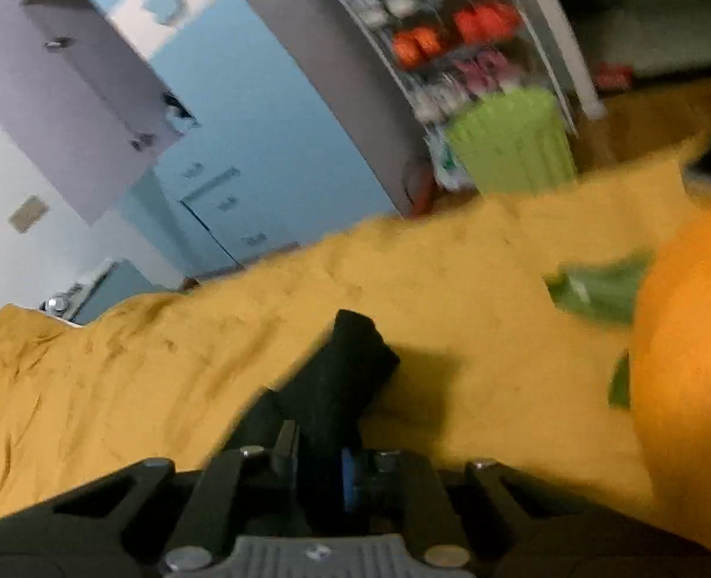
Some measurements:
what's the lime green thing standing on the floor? It looks like a plastic bin or basket.
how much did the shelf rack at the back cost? Can't tell from a photo.
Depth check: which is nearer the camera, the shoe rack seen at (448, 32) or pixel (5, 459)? pixel (5, 459)
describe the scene A tilted, slightly blurry view across a yellow cloth, with the black gripper at the bottom edge and a round orange object with green leaf-like pieces on the right. Behind it are light blue and greyish-purple cabinets, a rack holding shoes, and a green container on a brown floor.
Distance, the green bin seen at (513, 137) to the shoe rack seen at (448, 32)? 420 millimeters
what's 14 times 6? 14 times 6 is 84.
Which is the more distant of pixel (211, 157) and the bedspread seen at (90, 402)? pixel (211, 157)
